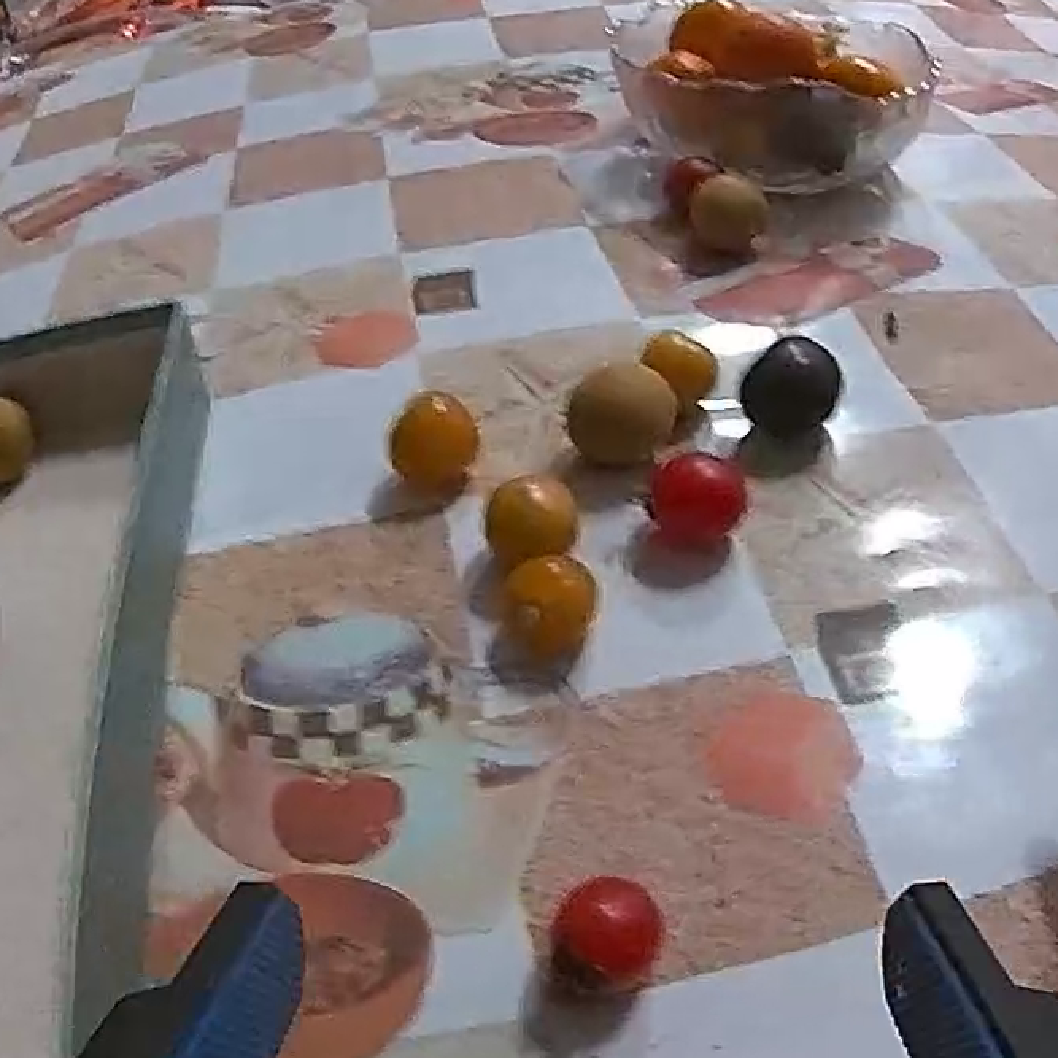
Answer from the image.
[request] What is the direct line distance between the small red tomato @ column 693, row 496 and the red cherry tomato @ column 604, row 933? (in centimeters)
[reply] 10.1 cm
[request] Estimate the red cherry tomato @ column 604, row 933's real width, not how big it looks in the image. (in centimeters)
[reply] 1.8 cm
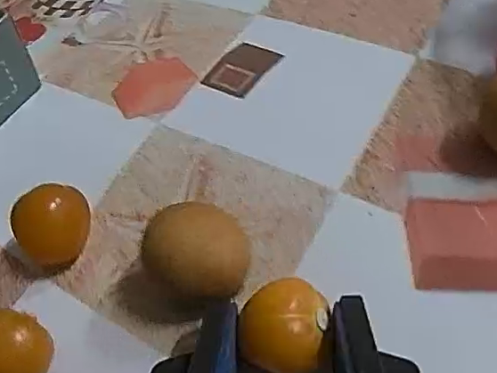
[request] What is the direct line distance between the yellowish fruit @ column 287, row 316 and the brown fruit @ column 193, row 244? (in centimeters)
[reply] 2.9 cm
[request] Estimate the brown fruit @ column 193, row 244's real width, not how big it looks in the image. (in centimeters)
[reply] 2.6 cm
